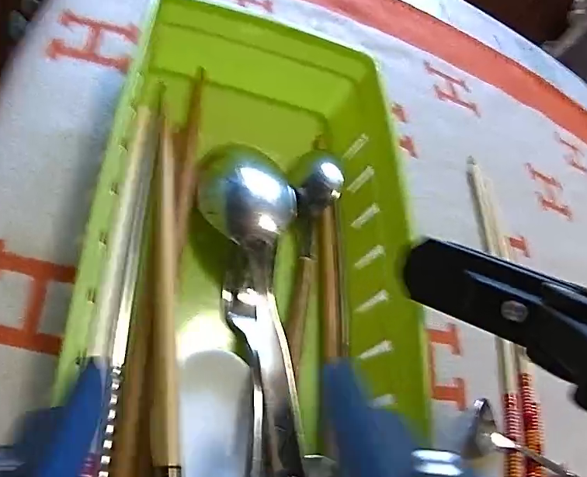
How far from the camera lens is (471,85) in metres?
0.38

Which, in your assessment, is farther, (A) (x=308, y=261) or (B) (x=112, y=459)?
(A) (x=308, y=261)

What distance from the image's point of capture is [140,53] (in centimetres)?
16.7

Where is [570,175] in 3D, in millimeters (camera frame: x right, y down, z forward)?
(264, -58, 393)

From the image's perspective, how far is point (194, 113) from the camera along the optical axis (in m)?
0.22

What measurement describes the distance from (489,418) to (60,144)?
23.7 centimetres

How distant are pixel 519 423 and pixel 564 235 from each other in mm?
175

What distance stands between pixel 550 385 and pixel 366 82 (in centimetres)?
20.6

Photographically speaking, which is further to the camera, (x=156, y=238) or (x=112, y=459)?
(x=156, y=238)

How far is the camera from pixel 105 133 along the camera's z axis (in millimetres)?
199

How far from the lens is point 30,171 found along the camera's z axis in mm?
174

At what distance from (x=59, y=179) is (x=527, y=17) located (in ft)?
3.86

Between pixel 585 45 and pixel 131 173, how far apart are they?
1148 millimetres

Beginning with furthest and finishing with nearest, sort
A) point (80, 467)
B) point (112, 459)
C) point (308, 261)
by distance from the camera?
point (308, 261) > point (112, 459) > point (80, 467)

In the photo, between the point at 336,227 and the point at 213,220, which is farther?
the point at 336,227

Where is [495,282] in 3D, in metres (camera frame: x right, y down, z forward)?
(0.056, 0.011, 0.122)

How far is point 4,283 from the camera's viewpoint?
149 mm

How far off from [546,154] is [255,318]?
34.0 cm

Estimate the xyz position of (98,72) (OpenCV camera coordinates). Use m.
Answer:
(-0.094, -0.084, 0.213)

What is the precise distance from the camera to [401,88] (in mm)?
319

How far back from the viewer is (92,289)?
0.438ft

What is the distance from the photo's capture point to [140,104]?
0.21 metres

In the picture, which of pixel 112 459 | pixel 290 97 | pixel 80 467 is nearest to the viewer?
pixel 80 467
